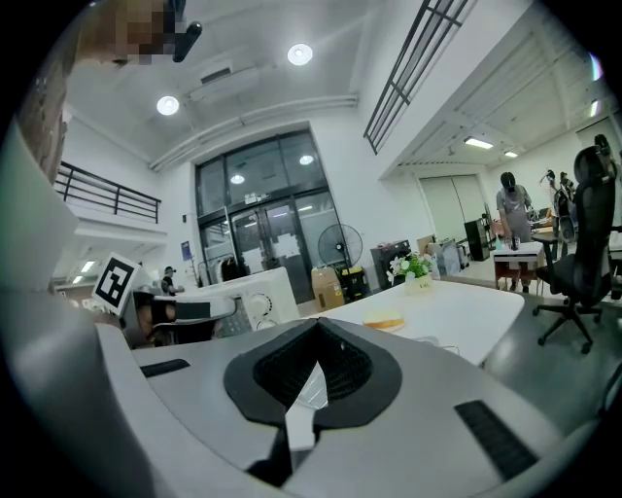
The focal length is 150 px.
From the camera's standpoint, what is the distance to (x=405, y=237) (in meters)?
3.037

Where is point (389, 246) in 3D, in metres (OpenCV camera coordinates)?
(1.194, -0.035, 2.355)

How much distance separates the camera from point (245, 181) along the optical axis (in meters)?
3.269

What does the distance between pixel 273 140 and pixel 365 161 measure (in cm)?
252.5

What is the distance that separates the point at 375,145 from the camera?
2.937m

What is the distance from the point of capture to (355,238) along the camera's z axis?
3022mm

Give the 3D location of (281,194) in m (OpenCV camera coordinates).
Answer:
(-0.863, -1.259, 3.212)

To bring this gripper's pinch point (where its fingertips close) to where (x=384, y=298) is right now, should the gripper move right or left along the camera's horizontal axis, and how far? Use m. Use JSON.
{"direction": "right", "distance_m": 0.314}

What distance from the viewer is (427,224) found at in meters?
3.111

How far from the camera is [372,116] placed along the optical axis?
2.494 metres

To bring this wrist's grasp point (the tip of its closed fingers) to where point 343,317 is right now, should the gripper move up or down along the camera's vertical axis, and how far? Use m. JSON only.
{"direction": "down", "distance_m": 0.233}

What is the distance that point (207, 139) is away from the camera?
2746 millimetres

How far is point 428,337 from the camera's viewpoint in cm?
27.7

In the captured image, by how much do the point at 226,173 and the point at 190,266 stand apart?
2.517 m

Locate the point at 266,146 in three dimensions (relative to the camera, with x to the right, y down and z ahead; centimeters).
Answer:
(-140.0, -275.1, 336.3)

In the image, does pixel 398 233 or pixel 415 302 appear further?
pixel 398 233

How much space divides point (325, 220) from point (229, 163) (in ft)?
9.930

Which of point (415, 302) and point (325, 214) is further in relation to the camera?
point (325, 214)

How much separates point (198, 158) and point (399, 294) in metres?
5.075

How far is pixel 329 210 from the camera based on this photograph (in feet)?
10.826

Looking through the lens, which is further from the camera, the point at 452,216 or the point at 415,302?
the point at 452,216

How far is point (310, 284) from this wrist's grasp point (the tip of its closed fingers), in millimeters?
3180

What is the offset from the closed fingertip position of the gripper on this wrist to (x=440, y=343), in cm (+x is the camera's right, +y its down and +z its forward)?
(29.3, 17.0, 14.1)

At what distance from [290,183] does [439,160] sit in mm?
4067

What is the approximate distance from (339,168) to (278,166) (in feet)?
5.004
